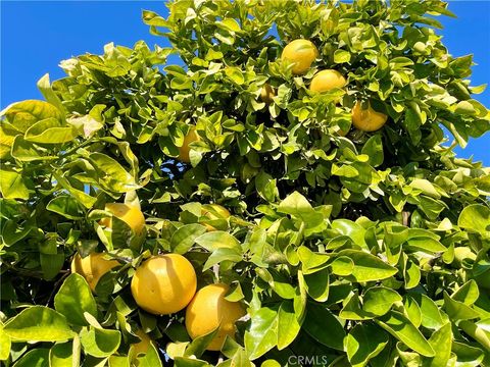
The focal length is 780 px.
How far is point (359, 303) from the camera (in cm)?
121.9
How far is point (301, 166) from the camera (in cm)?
161.8
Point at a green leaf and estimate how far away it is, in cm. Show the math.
Position in the image: (38, 325)
Edges: (5, 325), (68, 326)
Size in pixels = √((68 − 5)² + (326 − 325)²) = 63 px
Real size ≈ 9.5 cm
Distance from the camera = focal length × real size ÷ size in pixels = 780 × 9.5 ÷ 63 = 117.6 cm
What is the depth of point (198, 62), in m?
1.708
